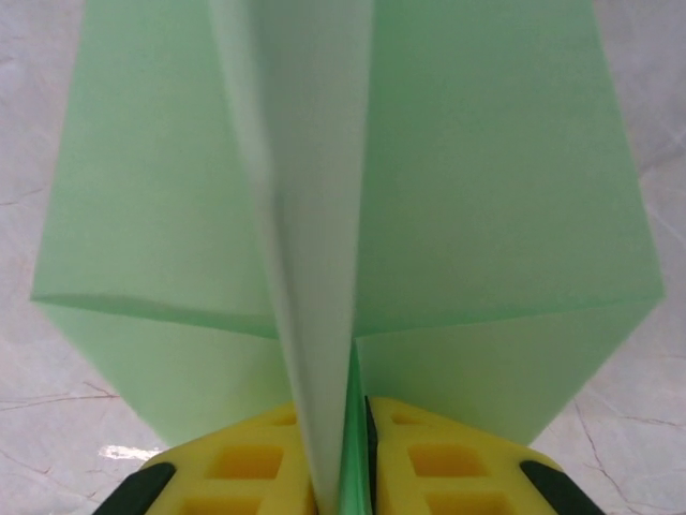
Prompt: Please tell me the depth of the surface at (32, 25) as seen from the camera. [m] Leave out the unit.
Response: 0.083

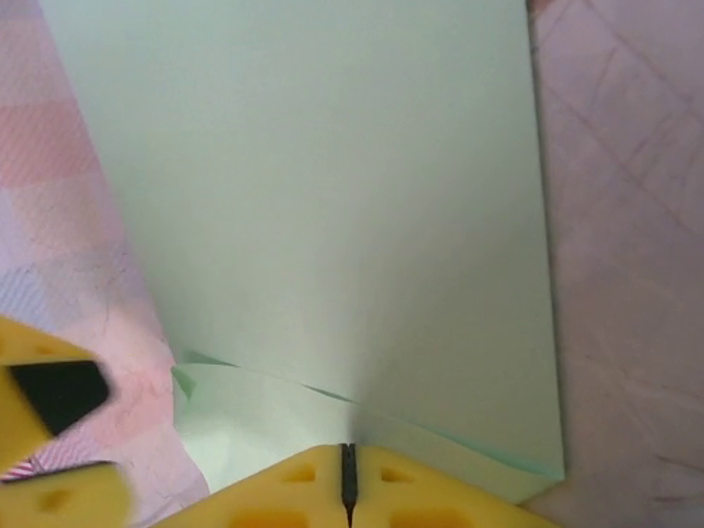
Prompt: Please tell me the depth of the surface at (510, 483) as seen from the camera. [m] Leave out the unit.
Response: 0.070

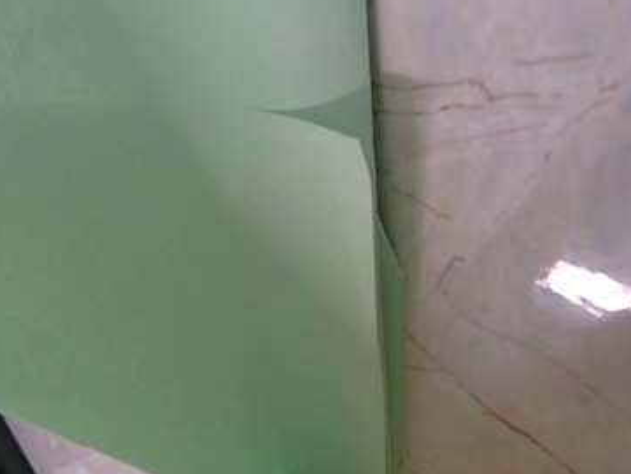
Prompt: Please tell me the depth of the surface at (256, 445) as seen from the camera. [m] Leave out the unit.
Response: 0.085

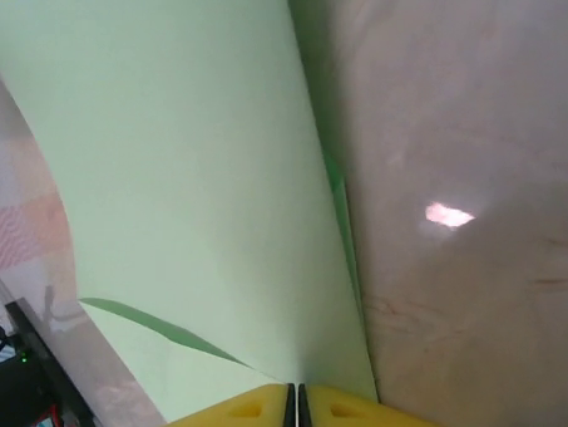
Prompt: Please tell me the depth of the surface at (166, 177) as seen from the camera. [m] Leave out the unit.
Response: 0.097

